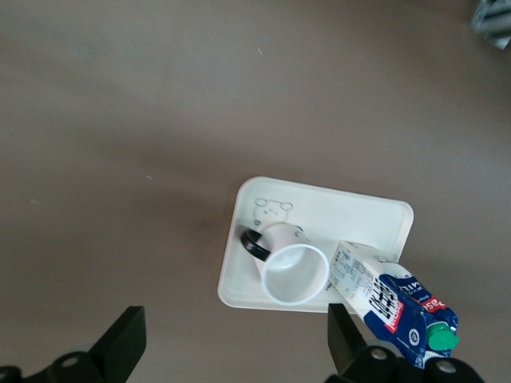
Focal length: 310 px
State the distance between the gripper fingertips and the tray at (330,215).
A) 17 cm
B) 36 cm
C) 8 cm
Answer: B
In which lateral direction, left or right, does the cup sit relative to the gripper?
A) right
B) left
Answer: A
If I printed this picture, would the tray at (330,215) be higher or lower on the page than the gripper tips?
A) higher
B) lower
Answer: A
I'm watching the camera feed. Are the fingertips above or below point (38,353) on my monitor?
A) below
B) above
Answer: B
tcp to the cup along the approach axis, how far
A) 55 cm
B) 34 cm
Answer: B
